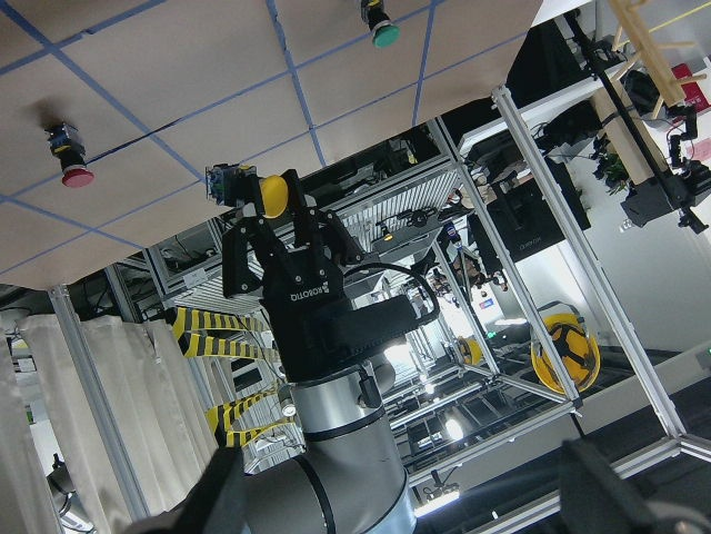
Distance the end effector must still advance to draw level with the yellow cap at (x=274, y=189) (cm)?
About 30.4 cm.

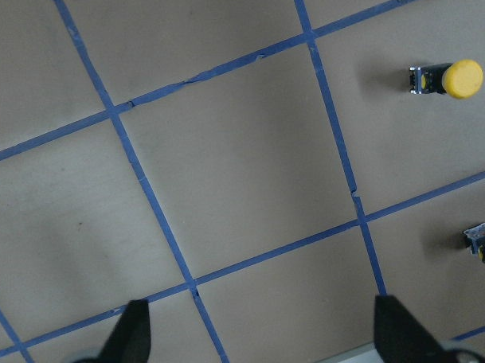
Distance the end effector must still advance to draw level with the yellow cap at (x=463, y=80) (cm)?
About 21.2 cm.

